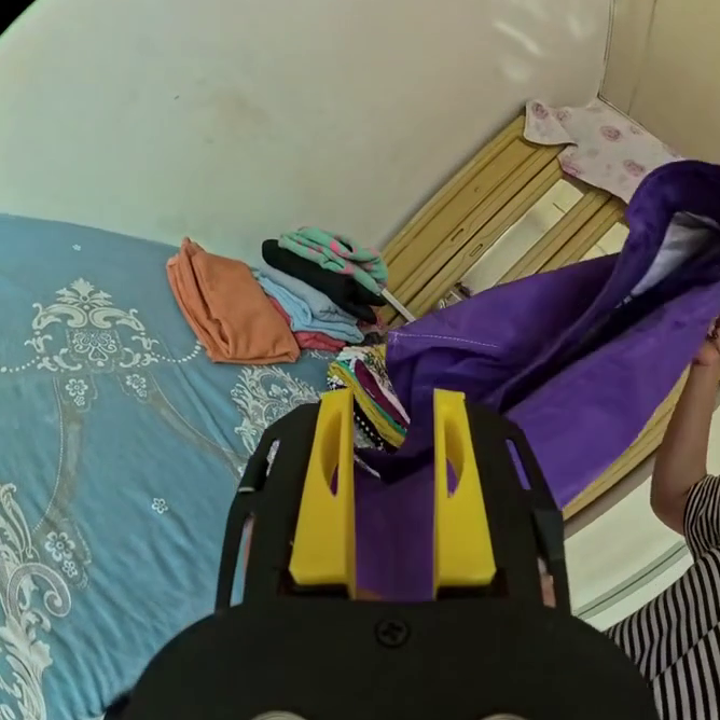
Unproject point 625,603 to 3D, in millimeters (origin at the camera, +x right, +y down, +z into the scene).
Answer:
(1634, 1455, 985)

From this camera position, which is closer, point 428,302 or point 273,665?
point 273,665

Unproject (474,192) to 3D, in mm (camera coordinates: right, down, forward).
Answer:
(612, -960, 1501)

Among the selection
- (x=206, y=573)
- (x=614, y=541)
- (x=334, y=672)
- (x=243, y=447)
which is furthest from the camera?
(x=614, y=541)

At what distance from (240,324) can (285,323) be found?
6.11 inches

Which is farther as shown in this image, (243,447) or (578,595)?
(578,595)

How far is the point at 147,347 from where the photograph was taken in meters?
0.55

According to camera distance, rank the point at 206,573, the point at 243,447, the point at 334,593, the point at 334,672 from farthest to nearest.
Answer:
the point at 243,447, the point at 206,573, the point at 334,593, the point at 334,672

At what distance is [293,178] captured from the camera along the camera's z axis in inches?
40.71

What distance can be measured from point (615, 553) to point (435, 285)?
5.923 feet

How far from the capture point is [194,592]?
0.950 feet

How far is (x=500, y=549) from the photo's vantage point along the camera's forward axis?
0.189 feet

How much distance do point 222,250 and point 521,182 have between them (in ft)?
5.05

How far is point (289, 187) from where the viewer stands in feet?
3.45

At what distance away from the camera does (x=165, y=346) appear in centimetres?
59.5

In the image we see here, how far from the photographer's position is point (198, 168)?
30.36 inches

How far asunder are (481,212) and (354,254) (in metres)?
1.02

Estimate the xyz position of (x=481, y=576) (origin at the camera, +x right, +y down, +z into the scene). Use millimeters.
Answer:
(27, 48, 53)

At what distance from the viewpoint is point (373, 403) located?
0.86 meters

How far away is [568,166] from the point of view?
1.28m

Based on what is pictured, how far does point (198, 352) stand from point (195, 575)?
0.48 m

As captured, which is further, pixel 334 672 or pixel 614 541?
pixel 614 541

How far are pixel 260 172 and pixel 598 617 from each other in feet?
9.61
